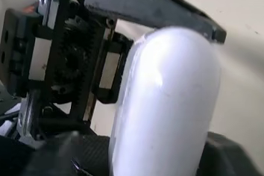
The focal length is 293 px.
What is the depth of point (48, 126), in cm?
14.7
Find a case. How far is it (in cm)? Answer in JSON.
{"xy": [162, 124], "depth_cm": 6.8}
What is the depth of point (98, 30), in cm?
14.1
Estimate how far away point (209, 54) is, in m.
0.07
